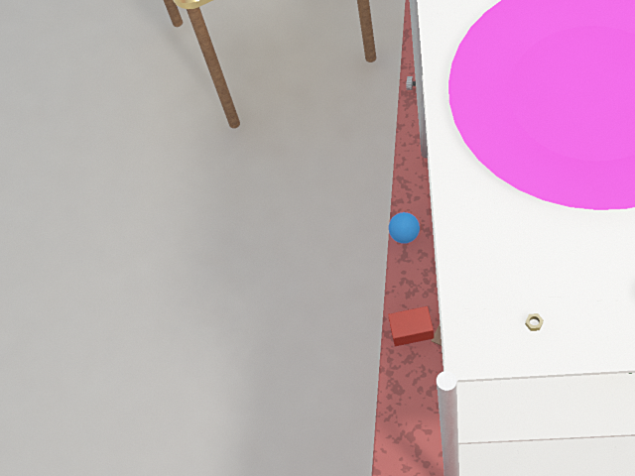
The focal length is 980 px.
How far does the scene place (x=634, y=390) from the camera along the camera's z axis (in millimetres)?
944

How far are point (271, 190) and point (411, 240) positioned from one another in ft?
3.567

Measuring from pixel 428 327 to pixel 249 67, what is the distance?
1.452m

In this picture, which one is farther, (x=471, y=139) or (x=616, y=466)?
(x=616, y=466)

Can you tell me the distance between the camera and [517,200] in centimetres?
86.1

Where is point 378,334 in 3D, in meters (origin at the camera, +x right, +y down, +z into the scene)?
(0.131, 0.207, 2.087)

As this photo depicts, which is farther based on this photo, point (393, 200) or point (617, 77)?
point (393, 200)

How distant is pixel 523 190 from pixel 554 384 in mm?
221

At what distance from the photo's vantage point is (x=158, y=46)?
8.392ft

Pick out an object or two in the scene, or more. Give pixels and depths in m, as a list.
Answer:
- block [411, 326]: 1.173 m
- ball [404, 227]: 1.228 m

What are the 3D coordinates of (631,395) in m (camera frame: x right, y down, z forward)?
(0.303, 0.152, 0.942)

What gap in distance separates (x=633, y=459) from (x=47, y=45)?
6.621ft

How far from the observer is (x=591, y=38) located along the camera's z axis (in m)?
0.929

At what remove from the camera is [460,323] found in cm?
81.3

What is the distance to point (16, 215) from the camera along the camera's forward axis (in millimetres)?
2362

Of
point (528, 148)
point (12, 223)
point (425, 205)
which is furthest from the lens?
point (12, 223)

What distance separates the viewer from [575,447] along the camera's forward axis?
1.099 m

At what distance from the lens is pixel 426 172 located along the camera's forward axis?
4.288 feet
